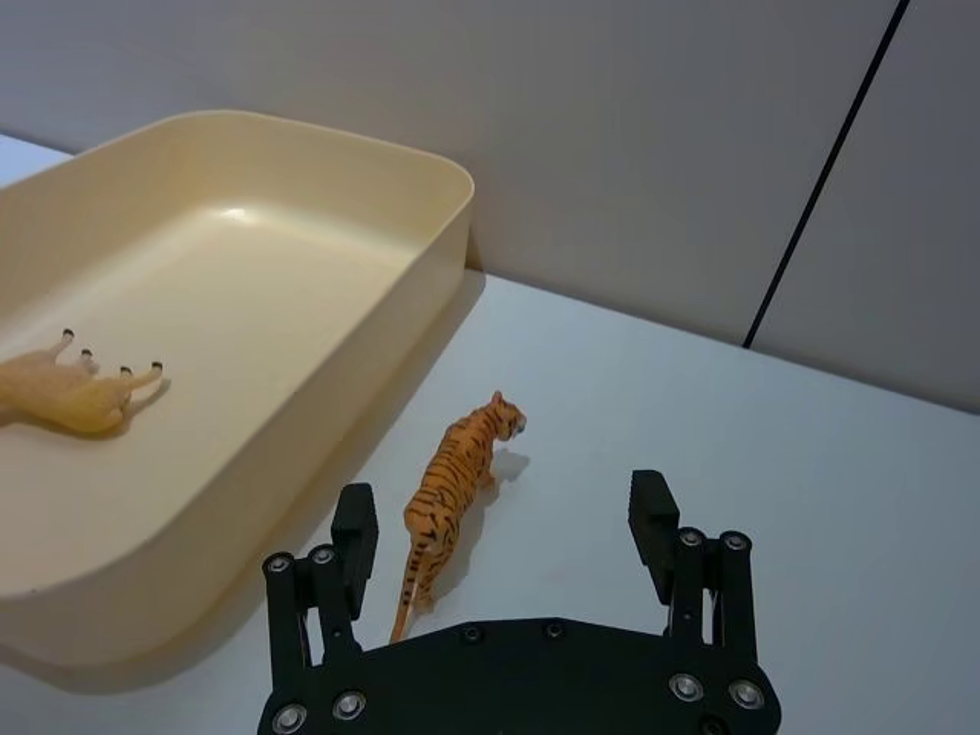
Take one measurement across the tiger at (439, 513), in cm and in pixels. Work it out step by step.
Actual size ≈ 2.4 cm
Edge pixels: (411, 498), (460, 524)
Size in pixels = sqrt((460 - 411)^2 + (524 - 498)^2) = 55 px
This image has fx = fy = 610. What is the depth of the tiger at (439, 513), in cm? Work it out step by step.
Distance = focal length * actual size / size in pixels = 610 * 2.4 / 55 = 26.6 cm
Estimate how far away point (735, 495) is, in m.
0.327
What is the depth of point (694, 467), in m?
0.340
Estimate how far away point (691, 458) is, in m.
0.345
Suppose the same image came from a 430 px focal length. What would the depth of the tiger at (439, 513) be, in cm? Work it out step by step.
Distance = focal length * actual size / size in pixels = 430 * 2.4 / 55 = 18.8 cm
